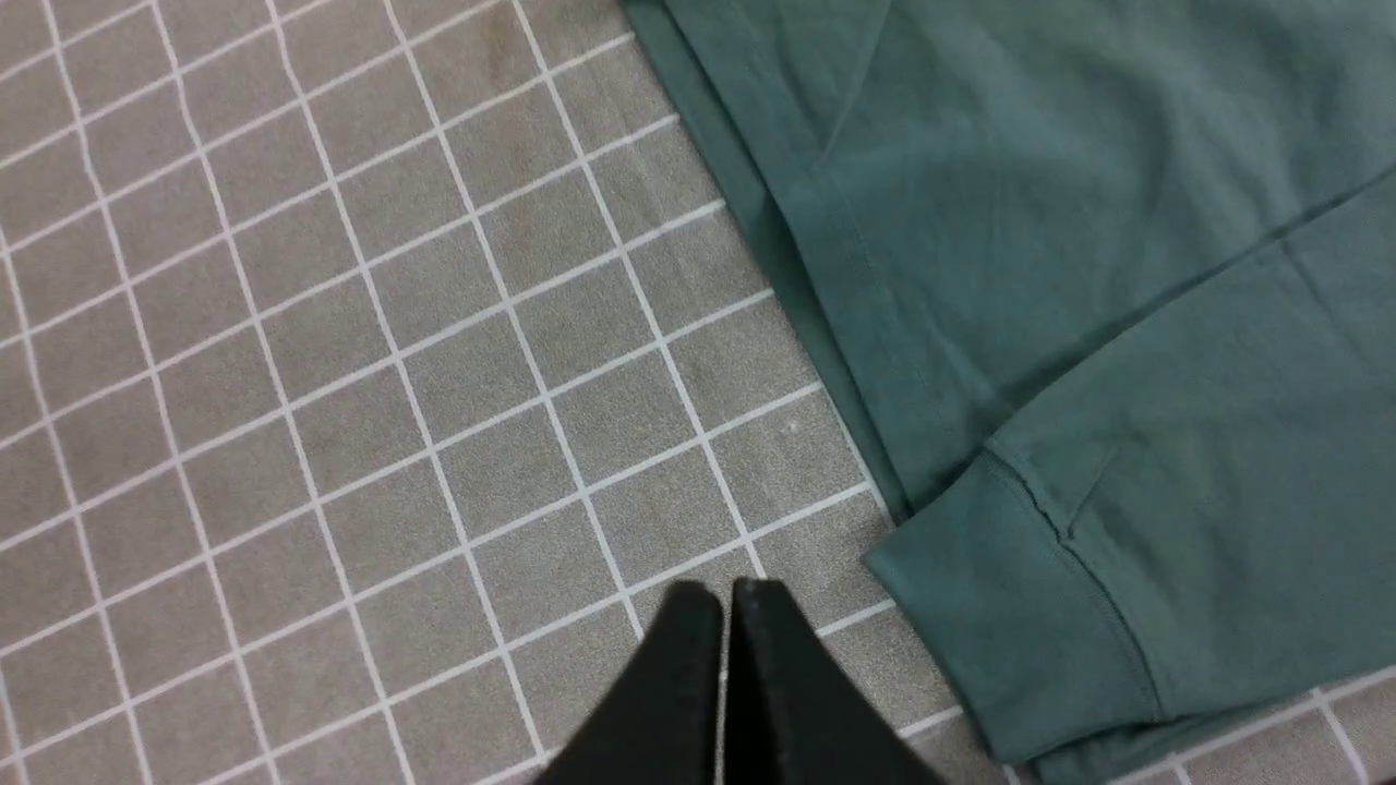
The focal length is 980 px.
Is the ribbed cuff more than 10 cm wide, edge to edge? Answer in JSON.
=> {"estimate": false}
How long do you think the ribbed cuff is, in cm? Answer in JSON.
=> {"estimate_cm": 8.6}
